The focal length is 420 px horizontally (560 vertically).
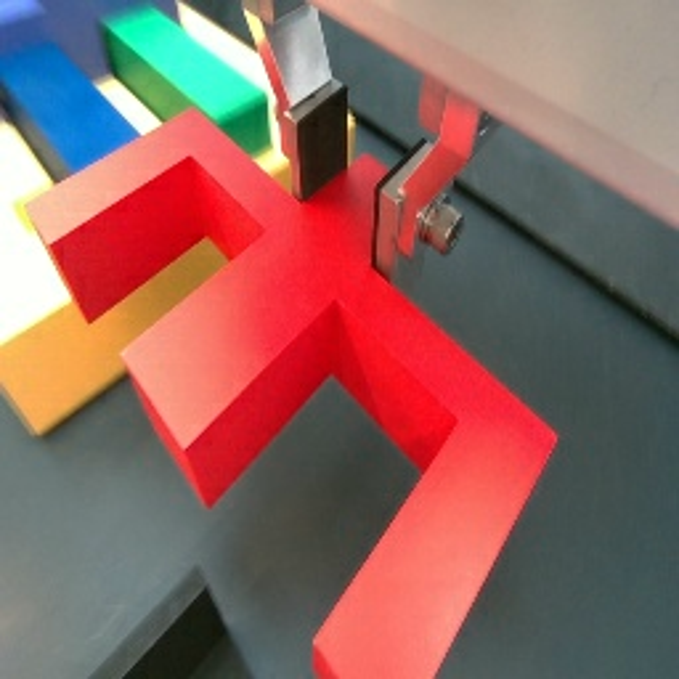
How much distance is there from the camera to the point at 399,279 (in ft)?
0.449

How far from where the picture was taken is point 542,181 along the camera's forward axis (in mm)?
296

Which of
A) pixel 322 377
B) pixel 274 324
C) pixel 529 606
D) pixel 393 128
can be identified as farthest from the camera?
pixel 393 128

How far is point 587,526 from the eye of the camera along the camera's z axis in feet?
0.648

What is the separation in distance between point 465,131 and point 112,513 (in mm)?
194

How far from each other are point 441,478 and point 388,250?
0.053 meters

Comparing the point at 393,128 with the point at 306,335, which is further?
the point at 393,128

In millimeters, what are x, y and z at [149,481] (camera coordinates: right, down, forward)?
(-90, 53, 203)

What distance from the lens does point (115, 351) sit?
0.220m

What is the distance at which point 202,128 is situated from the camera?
16.8cm

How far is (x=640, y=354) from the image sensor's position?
0.254 m

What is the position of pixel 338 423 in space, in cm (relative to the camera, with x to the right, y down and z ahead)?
(0.3, 3.4, 22.3)

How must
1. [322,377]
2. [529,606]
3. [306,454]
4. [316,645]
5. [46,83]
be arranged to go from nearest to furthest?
[316,645], [322,377], [529,606], [306,454], [46,83]

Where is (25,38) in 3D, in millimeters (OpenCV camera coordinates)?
(-193, -142, 258)

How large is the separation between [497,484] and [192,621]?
0.342ft

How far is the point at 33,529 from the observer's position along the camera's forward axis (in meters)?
0.189

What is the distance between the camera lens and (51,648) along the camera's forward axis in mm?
165

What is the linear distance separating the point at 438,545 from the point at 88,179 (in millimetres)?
148

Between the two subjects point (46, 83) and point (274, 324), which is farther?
point (46, 83)

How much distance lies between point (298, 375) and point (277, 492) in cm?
8.8

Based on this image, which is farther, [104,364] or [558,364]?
[558,364]

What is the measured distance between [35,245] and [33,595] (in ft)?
0.406

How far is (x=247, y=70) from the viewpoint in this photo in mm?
316
